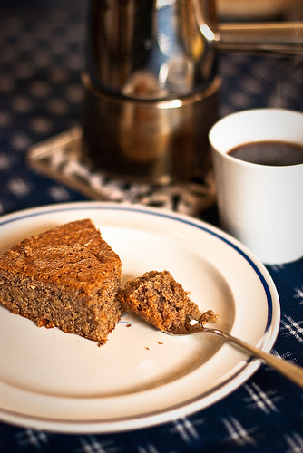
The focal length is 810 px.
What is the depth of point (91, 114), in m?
0.561
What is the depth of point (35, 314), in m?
0.460
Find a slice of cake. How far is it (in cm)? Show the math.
Location: (161, 301)
Edge pixels: (125, 286), (212, 321)
Size in the image = √((212 - 125)² + (321 - 286)²) = 94 px
True size ≈ 5.2 cm
Distance from the camera = focal length · true size / size in the image = 810 · 5.2 / 94 = 44.8 cm
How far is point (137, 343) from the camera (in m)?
0.439
